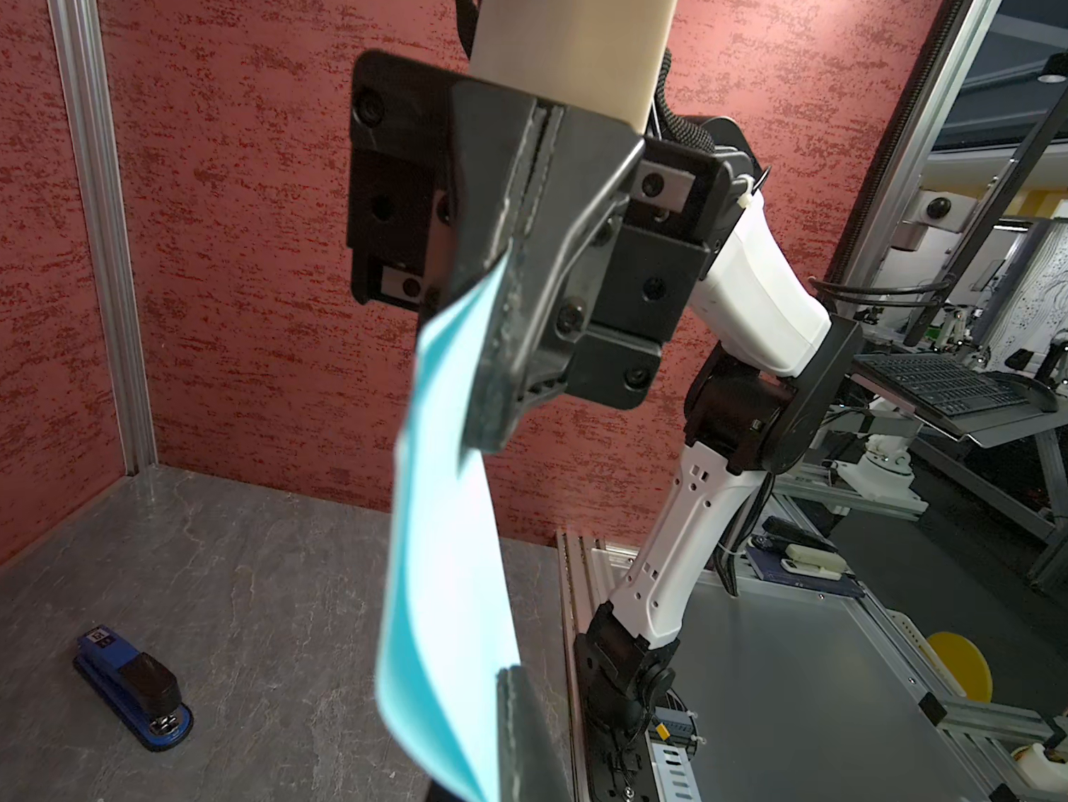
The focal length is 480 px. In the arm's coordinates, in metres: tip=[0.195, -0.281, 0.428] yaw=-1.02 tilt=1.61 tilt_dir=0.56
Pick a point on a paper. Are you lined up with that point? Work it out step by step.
Paper: at (438, 718)
Where the gripper would land if lowered vertically: (497, 691)
Offset right in the picture ≈ -0.012 m
Offset up in the picture ≈ -0.025 m
Picture right, in the arm's axes = (cos(yaw), sin(yaw)) = (cos(-1.02), sin(-1.02)) = (0.523, -0.852)
Picture up, in the arm's axes = (-sin(yaw), cos(yaw)) = (0.852, 0.523)
Move = offset right · picture right + offset up · picture up = -0.012 · (0.523, -0.852) + (-0.025) · (0.852, 0.523) = (-0.028, -0.003) m
Goal = tip + move = (0.195, -0.281) + (-0.028, -0.003) = (0.167, -0.284) m
Distance to move = √((-0.028)² + (-0.003)²) = 0.028 m
Lined up (within 0.02 m)? 0.028 ≥ 0.02, so no
